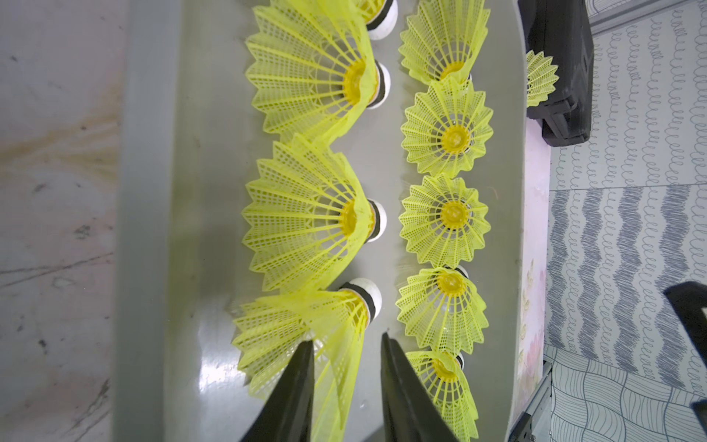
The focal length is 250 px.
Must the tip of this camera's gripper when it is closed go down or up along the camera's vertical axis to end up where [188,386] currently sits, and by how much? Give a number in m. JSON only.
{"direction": "down", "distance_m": 0.017}

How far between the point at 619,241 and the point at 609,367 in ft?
0.817

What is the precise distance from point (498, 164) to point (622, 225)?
529 millimetres

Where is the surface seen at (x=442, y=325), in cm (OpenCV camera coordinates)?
(7.4, 8.1, 19.6)

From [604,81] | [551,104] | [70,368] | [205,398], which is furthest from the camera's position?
[604,81]

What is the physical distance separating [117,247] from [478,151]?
0.204 meters

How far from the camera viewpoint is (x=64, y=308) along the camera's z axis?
85 mm

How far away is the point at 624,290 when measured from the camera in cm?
51.0

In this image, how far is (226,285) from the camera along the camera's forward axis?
11.5 cm

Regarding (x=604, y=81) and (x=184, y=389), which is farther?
(x=604, y=81)

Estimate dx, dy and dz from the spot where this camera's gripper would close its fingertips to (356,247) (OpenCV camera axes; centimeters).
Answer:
(0.4, -3.6, 2.1)

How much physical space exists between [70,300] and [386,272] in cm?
16.2

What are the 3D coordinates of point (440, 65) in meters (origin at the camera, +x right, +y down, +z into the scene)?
(0.071, -0.108, 0.191)

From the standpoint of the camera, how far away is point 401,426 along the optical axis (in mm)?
71

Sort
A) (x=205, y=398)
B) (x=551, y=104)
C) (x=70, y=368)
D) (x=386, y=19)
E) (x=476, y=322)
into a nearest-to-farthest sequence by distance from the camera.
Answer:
(x=70, y=368) → (x=205, y=398) → (x=386, y=19) → (x=476, y=322) → (x=551, y=104)

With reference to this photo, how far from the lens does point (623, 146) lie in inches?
20.37

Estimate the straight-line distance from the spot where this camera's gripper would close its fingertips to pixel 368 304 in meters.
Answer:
0.045

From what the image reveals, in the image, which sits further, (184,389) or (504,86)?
(504,86)

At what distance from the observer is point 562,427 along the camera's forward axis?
22.78 inches

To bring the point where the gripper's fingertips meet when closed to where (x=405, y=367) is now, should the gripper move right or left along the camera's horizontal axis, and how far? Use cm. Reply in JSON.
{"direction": "right", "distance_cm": 1.8}

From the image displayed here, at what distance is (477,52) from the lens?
17.2 cm

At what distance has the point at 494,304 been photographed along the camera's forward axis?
0.223 metres

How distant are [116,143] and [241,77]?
0.055 meters

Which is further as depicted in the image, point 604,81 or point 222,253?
point 604,81

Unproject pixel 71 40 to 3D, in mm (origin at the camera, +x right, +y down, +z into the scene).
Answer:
(-94, -55, 84)

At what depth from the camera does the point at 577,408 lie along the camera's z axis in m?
0.559
